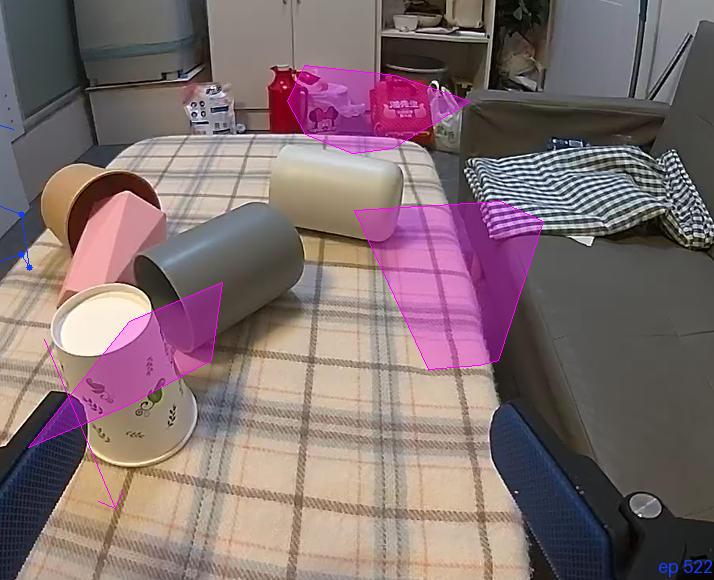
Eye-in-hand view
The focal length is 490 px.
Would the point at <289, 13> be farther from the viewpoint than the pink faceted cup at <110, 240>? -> Yes
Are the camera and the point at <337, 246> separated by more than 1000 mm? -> No
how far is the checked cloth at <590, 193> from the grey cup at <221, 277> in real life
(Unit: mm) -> ~828 mm
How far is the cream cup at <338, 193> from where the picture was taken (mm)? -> ~382 mm
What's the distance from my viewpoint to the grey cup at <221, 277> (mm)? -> ~285 mm
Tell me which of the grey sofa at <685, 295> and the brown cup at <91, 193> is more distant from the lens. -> The grey sofa
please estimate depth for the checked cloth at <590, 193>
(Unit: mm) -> ~876 mm
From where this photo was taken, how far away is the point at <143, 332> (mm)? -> ~207 mm
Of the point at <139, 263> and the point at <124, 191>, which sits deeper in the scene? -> The point at <124, 191>
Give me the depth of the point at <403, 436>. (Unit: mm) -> ~265 mm
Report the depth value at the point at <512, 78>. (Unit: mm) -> ~2085 mm
